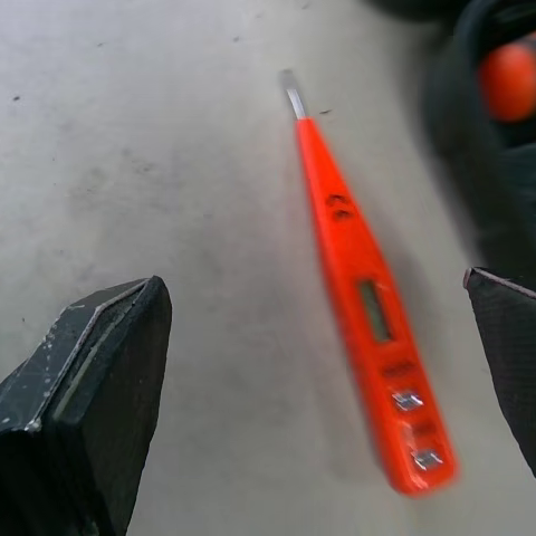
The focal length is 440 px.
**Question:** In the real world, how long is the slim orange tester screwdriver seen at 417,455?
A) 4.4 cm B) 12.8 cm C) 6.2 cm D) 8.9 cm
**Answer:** B) 12.8 cm

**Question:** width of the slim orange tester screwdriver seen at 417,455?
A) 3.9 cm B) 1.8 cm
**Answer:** B) 1.8 cm

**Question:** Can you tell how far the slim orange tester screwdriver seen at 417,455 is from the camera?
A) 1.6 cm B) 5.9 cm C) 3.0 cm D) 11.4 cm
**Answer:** D) 11.4 cm

